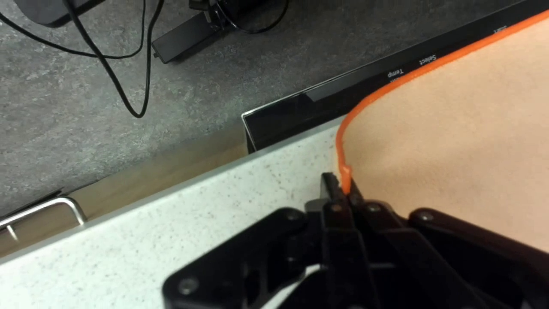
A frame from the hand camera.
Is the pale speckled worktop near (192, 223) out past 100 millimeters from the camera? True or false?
True.
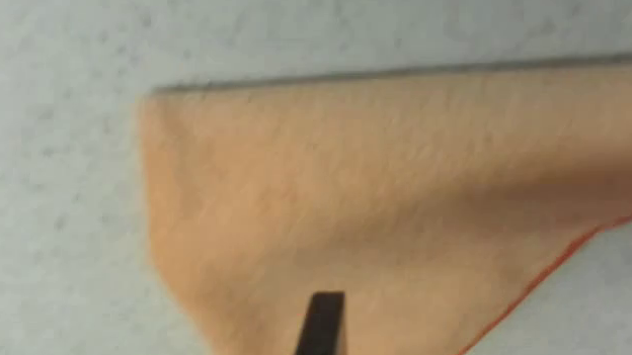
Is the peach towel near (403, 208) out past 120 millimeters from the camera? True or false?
True.
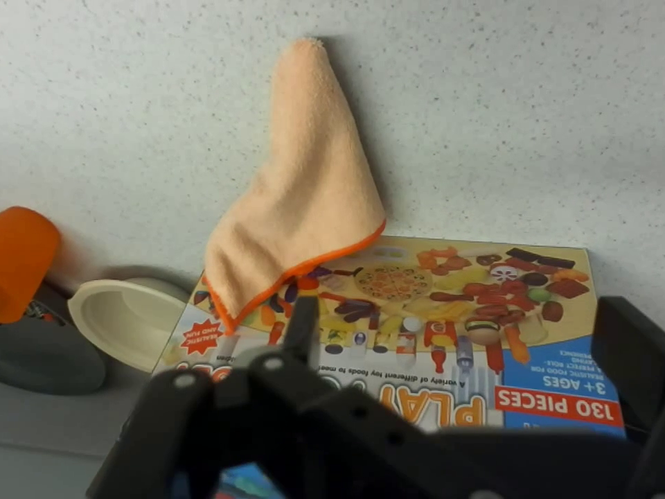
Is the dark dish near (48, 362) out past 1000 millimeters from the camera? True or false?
False.
